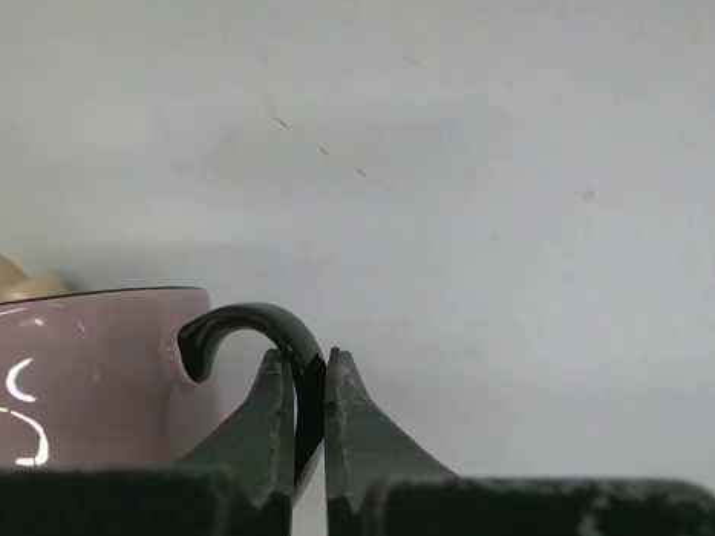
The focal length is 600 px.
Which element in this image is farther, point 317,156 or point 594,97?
point 317,156

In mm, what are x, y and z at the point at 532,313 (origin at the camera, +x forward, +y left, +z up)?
(246, -70, -18)

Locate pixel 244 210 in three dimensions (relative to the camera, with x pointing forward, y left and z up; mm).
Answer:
(250, 48, 24)

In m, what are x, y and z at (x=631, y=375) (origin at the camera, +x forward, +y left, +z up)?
(0.251, -0.113, -0.045)

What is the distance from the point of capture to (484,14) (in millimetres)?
194

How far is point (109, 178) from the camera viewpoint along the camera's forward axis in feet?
0.842

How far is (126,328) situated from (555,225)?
0.518 ft

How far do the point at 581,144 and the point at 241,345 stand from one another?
0.176m

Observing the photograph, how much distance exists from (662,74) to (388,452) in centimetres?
16.4

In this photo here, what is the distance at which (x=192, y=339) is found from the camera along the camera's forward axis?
0.473 ft

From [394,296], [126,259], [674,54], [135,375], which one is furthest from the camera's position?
[126,259]

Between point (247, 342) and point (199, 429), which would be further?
point (247, 342)

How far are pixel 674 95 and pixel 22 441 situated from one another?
0.207 m

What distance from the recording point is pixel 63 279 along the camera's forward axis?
0.293 metres

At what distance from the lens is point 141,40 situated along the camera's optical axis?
22.1 cm

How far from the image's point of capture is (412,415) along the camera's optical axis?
11.41 inches

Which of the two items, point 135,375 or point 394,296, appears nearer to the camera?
point 135,375

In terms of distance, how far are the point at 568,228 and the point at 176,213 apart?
16.0cm

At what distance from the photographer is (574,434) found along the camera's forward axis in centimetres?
27.3

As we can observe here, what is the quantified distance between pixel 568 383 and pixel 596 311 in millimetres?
39

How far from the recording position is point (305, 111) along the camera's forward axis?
0.223 m

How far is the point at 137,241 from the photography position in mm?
271

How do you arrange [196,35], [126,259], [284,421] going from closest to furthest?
1. [284,421]
2. [196,35]
3. [126,259]
